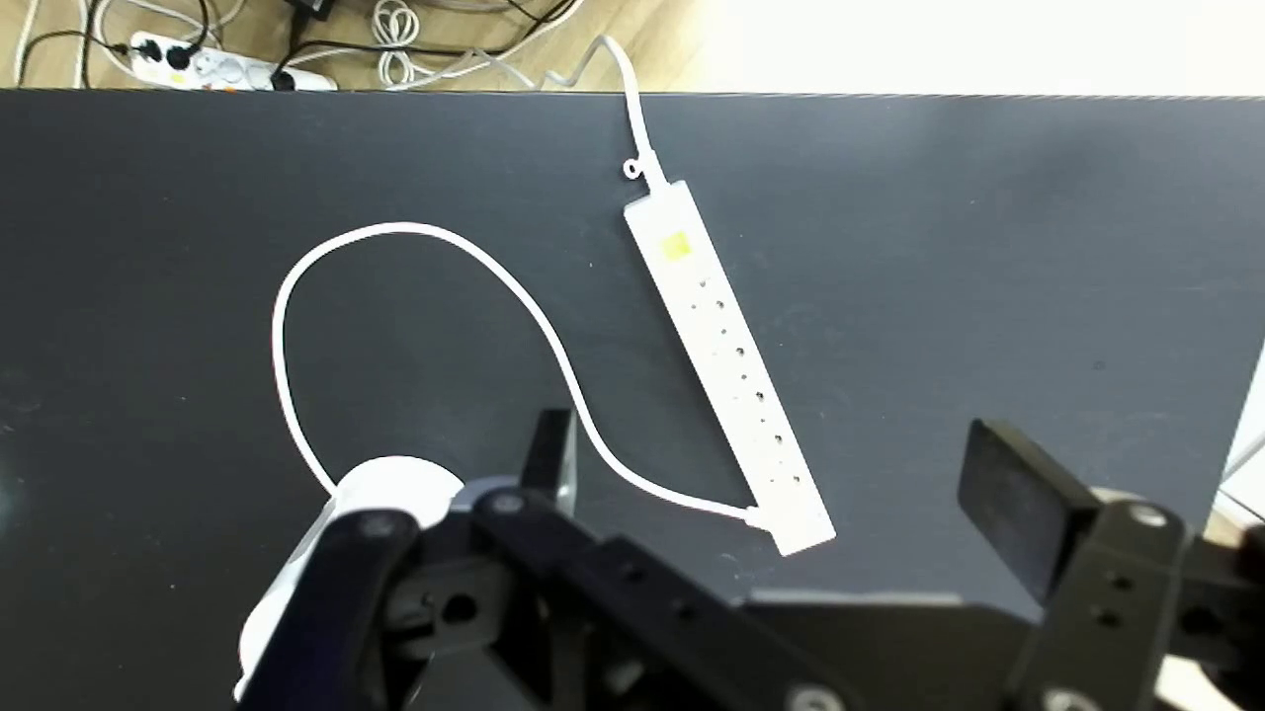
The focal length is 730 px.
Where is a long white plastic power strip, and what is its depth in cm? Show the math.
Location: (665, 220)
Opposite edges: (702, 383), (760, 357)
Size in the image = sqrt((760 - 702)**2 + (383 - 357)**2) = 64 px
True size ~ 5.1 cm
Depth = focal length * true size / size in the image = 730 * 5.1 / 64 = 58.2 cm
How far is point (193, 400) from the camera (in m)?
0.613
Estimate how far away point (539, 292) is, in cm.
58.4
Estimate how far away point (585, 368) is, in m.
0.605
